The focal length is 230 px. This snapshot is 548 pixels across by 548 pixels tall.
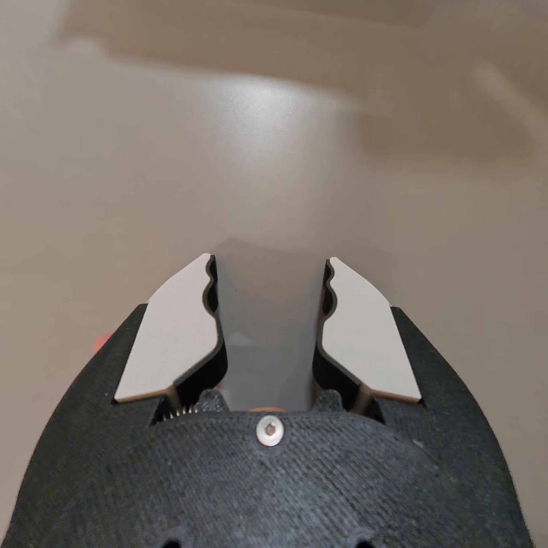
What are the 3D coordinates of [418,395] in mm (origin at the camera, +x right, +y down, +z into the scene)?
(38, 32, 60)

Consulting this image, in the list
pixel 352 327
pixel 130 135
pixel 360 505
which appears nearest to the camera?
pixel 360 505

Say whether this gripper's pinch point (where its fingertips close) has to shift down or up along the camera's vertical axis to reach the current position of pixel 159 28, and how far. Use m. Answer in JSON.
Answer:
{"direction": "up", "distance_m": 0.173}

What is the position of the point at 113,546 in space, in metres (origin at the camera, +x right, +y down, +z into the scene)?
(-0.025, 0.043, 0.036)

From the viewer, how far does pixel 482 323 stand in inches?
5.81

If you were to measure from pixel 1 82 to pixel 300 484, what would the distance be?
0.278 metres

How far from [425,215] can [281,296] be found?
0.115 metres

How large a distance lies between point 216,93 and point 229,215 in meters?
0.093

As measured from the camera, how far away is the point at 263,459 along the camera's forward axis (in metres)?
0.046

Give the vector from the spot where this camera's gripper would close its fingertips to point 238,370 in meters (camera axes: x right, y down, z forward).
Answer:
(-0.019, 0.066, -0.010)

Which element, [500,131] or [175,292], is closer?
[175,292]

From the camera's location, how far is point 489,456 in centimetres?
4.9

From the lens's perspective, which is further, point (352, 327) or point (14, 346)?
point (14, 346)

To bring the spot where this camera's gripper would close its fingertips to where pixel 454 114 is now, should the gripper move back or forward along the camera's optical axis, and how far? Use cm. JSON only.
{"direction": "forward", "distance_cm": 3.0}

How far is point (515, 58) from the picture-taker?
0.187m

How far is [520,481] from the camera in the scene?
5.20 inches

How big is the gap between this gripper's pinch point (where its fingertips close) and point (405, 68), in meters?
0.186

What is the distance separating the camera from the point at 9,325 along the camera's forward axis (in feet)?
0.429

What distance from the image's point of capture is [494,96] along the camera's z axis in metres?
0.179

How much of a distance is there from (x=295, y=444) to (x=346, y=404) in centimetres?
2.8

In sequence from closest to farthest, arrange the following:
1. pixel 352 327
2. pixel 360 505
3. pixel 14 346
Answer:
pixel 360 505 < pixel 352 327 < pixel 14 346

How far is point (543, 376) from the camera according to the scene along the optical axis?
0.472 ft

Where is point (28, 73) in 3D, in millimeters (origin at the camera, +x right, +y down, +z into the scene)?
(-170, -138, 159)

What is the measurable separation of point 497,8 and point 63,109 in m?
0.354

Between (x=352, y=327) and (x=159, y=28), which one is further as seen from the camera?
(x=159, y=28)

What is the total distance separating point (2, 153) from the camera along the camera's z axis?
148 millimetres

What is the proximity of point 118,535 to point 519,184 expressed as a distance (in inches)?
10.41
